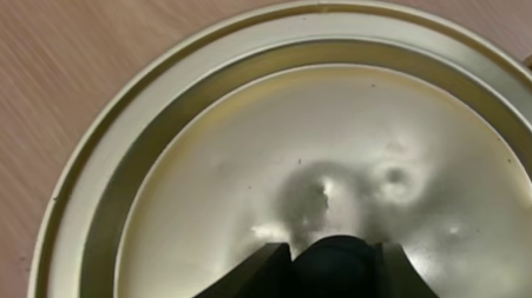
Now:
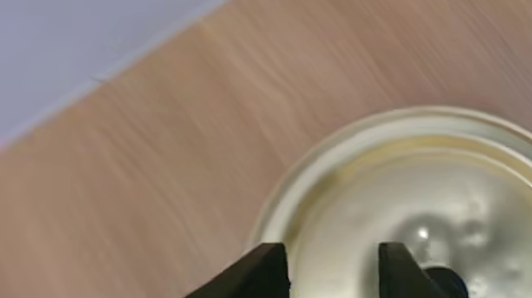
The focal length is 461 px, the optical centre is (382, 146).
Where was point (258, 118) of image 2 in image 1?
[138, 55]
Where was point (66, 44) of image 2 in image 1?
out of view
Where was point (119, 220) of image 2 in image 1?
out of view
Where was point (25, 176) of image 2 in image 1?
out of view
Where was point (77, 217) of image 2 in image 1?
out of view
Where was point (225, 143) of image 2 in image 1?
[94, 88]
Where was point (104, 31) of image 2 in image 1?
out of view
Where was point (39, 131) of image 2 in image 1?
out of view
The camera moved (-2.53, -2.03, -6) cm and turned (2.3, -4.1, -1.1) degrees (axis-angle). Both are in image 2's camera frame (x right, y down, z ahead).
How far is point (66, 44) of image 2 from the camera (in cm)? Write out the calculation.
In image 1: out of view, so can't triangulate
Depth by eye ≈ 27.3 cm
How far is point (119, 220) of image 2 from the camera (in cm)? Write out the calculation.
In image 1: out of view, so can't triangulate
Depth by eye ≈ 29.3 cm
